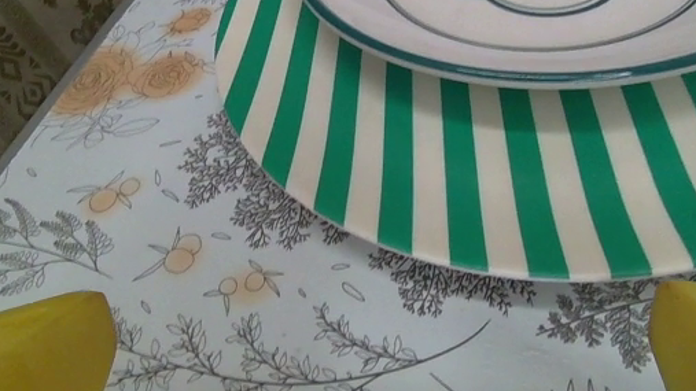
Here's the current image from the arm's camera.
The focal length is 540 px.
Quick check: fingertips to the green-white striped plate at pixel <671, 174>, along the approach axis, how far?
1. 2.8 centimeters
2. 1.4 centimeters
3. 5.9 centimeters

3

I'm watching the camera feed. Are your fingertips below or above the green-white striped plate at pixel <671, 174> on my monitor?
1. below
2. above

1

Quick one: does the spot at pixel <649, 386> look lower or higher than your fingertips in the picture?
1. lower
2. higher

1

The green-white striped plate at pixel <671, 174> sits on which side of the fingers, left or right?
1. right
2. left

1

